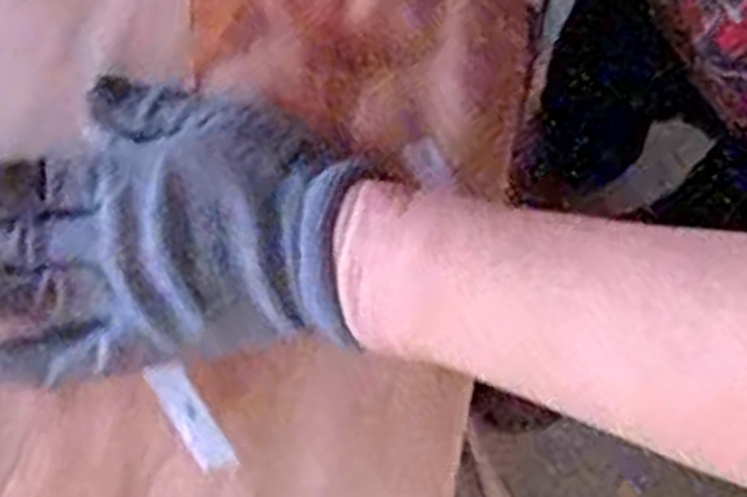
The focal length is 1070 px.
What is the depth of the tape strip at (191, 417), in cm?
40.2
